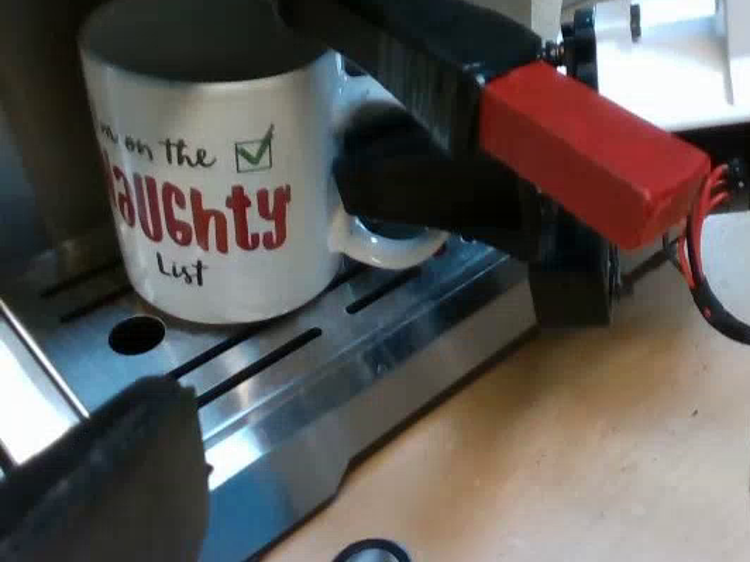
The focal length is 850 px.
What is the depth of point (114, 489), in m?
0.096
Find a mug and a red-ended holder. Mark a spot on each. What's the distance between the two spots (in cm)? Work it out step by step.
Mug: at (213, 168), depth ≈ 26.5 cm
Red-ended holder: at (564, 140), depth ≈ 16.9 cm
Difference across the image ≈ 9.7 cm
Depth difference = 26.5 − 16.9 = 9.6 cm
Straight-line distance = √(difference across the image² + depth difference²) = √(9.7² + 9.6²) = 13.6 cm
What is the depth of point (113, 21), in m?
0.274
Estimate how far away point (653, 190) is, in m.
0.159
